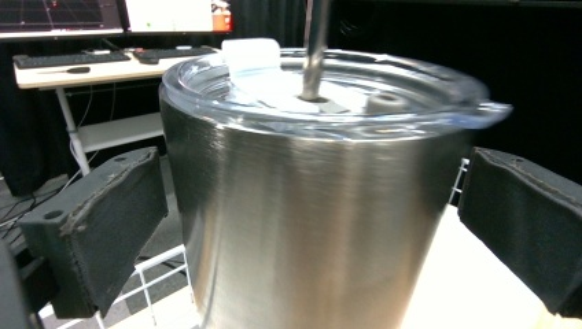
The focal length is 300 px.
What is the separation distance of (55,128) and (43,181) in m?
0.329

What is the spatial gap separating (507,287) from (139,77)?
4.532 feet

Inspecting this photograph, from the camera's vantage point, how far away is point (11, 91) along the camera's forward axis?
54.52 inches

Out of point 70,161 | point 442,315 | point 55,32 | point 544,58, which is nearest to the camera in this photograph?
point 442,315

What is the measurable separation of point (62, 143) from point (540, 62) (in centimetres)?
208.3

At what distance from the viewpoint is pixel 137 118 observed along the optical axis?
1.720 meters

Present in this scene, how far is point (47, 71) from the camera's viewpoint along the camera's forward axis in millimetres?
1166

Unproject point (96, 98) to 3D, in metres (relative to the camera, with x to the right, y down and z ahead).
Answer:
(-1.069, -0.368, 1.626)

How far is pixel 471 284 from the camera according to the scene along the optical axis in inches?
18.81

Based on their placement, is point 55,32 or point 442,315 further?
point 55,32

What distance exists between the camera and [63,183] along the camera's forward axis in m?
1.692

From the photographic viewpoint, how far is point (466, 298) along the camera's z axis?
1.492 feet

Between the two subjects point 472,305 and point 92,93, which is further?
point 92,93

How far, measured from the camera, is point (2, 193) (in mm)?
1603

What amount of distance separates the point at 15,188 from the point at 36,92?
534 mm

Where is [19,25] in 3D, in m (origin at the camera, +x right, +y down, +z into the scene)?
(-1.164, -0.599, 1.273)

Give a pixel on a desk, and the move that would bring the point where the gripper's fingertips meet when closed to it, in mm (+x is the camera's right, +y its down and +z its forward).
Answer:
(109,71), offset (-764, -387, 1113)

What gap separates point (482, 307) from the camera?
0.440 metres
